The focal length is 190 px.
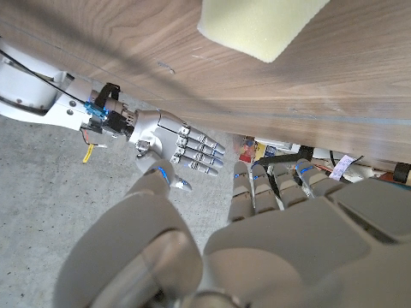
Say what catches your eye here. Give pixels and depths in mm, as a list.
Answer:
- sponge (261,24): 141 mm

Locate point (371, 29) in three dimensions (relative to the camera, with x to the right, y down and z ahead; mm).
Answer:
(118, -81, 128)

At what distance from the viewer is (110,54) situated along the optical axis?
1.255 feet

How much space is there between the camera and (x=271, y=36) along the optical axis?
0.14 meters

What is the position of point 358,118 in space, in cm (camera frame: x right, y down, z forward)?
(22.6, -4.8, 26.2)

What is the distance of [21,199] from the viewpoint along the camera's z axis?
64.8 centimetres

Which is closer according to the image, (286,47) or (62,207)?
(286,47)

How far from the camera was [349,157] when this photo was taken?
52.0 cm

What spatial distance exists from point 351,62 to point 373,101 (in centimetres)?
8.0

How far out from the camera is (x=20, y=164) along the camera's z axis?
63.5 centimetres

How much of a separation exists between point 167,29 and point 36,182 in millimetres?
695

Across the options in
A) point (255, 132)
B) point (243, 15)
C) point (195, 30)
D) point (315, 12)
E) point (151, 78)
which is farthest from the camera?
point (255, 132)

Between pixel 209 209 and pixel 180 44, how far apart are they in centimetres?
97.8

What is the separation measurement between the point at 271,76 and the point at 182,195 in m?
0.84

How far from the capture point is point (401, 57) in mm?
139

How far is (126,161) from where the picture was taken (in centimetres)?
81.3

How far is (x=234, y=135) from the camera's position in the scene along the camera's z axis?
3.706 ft

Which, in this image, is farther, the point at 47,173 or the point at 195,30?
the point at 47,173
